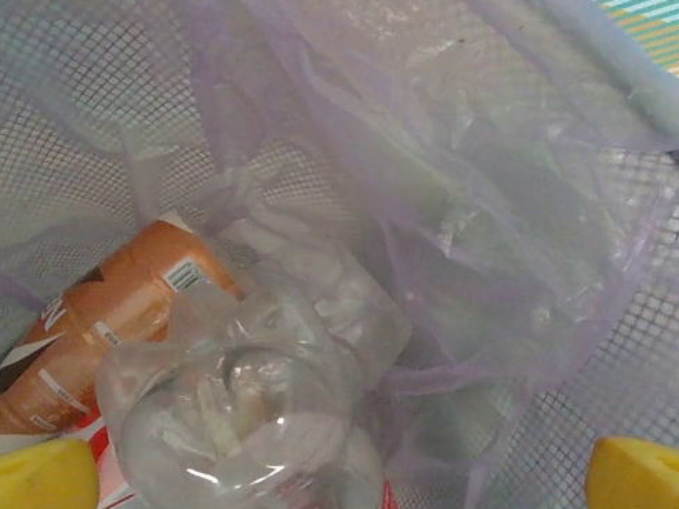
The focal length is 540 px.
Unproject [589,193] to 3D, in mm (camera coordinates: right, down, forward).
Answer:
(53, -13, 116)

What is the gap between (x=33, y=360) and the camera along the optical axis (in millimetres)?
225

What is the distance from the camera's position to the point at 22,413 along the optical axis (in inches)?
8.84

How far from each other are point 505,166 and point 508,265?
0.023 m

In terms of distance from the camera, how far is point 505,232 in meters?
0.123

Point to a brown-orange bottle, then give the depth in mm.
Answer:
[84, 346], 223 mm

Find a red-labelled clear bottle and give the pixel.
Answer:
[264,471]

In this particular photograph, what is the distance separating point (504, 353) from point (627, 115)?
0.064 metres

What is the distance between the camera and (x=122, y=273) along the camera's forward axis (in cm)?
23.2

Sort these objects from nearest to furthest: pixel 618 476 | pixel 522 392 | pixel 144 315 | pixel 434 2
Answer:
pixel 618 476 → pixel 434 2 → pixel 522 392 → pixel 144 315

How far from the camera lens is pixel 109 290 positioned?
0.229m

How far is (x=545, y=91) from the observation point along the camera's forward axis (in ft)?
0.374

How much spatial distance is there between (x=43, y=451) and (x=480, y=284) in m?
0.096

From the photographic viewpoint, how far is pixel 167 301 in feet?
0.748

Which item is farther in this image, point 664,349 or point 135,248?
point 135,248

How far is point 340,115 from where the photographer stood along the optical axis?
0.407 ft

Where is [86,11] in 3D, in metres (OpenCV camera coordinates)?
(-0.062, -0.060, 0.133)

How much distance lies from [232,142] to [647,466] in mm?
157

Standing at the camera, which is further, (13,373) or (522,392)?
(13,373)
